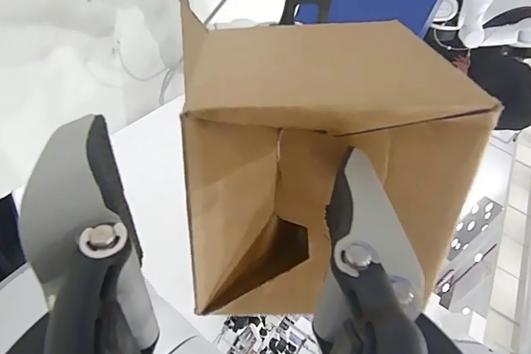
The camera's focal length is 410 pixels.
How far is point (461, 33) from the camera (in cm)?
203.1
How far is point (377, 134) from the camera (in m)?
0.12
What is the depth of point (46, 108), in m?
0.31
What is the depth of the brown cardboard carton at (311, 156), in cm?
12.0
